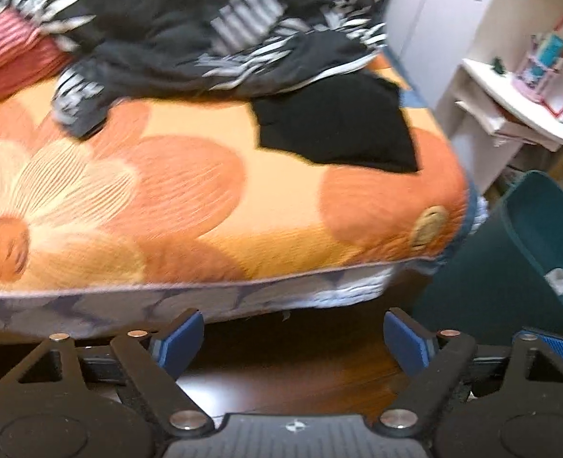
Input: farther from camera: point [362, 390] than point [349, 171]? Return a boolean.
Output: True
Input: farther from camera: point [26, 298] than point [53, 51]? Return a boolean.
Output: False
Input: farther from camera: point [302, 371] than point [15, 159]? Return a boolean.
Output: True
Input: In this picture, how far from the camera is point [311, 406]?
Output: About 650 millimetres
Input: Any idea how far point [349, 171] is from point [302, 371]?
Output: About 435 millimetres
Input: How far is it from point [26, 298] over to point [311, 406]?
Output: About 546 millimetres
